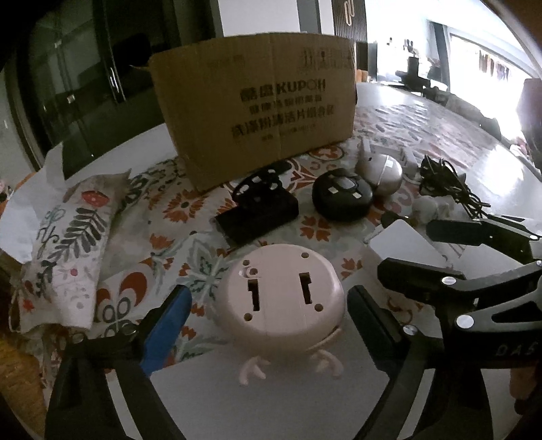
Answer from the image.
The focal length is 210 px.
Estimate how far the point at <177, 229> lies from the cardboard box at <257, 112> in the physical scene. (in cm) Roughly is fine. 14
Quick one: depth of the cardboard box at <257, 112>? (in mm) 185
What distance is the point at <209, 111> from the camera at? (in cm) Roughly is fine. 16
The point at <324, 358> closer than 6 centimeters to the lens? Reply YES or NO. NO
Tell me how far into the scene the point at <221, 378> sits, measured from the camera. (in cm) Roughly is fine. 10
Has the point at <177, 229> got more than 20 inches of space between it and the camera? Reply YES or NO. NO
